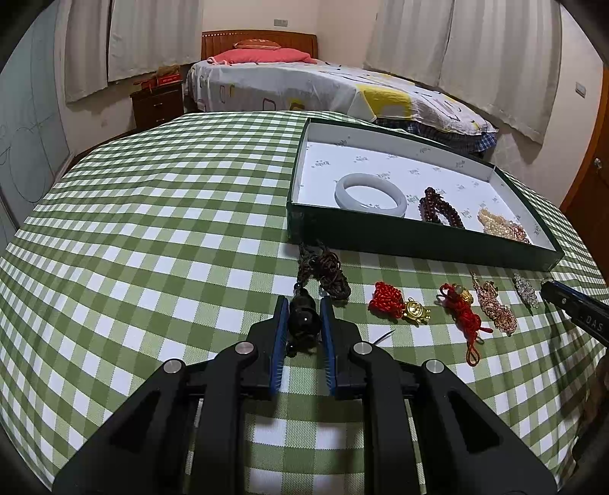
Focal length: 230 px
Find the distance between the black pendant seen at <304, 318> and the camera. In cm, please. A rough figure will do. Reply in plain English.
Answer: The scene depth at the black pendant seen at <304, 318> is 11 cm.
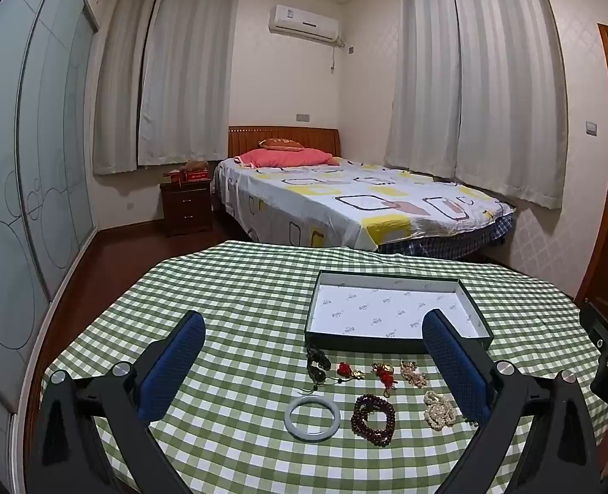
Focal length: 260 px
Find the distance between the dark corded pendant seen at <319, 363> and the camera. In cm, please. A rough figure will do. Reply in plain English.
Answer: The scene depth at the dark corded pendant seen at <319, 363> is 37 cm.
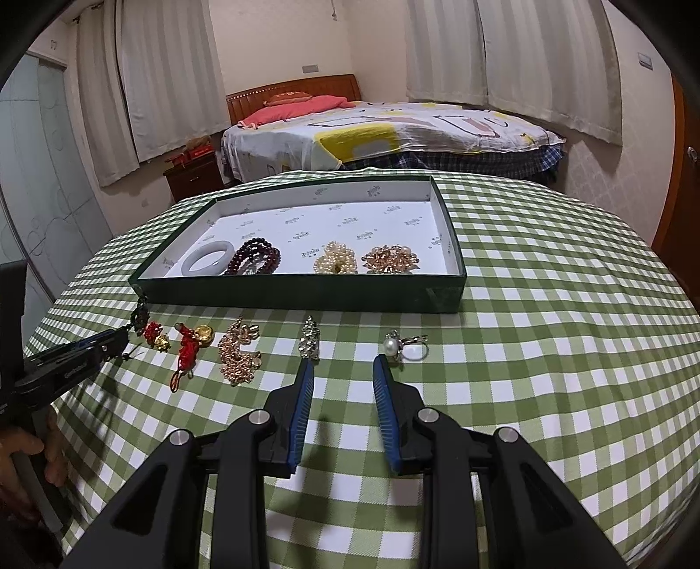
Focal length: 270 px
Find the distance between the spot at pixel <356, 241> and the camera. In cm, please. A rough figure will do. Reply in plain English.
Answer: The scene depth at the spot at pixel <356, 241> is 27 cm.
